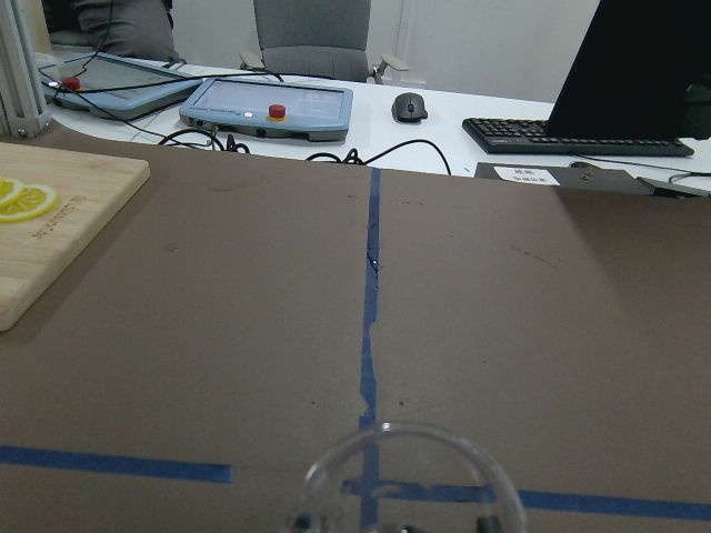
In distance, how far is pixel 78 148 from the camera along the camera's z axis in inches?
21.36

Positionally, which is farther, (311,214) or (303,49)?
(303,49)

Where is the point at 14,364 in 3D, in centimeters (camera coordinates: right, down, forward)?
(-20.9, 6.1, 31.3)

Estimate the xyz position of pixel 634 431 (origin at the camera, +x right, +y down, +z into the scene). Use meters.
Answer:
(0.174, 0.104, 0.320)

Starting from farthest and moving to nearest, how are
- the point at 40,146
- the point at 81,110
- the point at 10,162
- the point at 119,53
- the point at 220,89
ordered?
the point at 119,53
the point at 220,89
the point at 81,110
the point at 40,146
the point at 10,162

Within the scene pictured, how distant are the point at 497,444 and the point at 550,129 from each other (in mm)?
458

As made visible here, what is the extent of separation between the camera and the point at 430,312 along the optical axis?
0.394 metres

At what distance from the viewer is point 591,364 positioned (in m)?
0.365

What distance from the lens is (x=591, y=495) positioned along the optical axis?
28.0 centimetres

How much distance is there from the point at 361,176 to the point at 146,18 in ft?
3.392

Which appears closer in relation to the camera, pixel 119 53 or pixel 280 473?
pixel 280 473

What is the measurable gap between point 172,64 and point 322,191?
782mm

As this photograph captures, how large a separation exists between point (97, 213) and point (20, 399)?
0.183 metres

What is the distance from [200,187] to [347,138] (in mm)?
459

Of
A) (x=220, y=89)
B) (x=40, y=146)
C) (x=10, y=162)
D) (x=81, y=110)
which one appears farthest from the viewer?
(x=220, y=89)

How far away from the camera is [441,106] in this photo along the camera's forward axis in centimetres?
112.9

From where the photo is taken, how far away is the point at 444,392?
33.0cm

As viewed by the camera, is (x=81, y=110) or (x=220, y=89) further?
(x=220, y=89)

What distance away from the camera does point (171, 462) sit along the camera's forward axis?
0.889 feet

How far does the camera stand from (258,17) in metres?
1.841

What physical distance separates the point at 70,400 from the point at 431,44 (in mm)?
2346

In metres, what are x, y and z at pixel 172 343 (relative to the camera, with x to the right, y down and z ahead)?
(-0.122, 0.052, 0.341)

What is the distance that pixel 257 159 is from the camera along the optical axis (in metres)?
0.582
